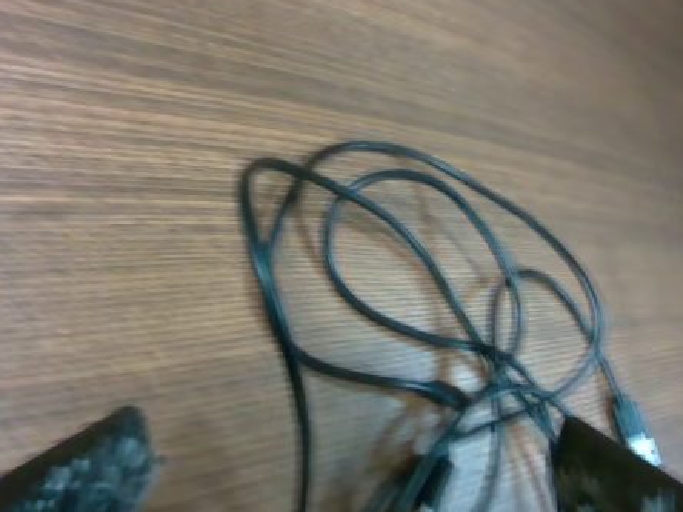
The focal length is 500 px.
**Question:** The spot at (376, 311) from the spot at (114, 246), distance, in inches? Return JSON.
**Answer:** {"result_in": 3.5}

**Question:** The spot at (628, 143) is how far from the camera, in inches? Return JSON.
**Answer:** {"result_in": 13.7}

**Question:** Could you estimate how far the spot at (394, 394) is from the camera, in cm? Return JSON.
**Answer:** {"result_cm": 17.6}

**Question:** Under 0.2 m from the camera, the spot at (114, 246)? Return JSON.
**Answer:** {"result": true}

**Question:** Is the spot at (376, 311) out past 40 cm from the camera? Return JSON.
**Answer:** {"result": false}

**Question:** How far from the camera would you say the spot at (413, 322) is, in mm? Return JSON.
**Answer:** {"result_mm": 191}

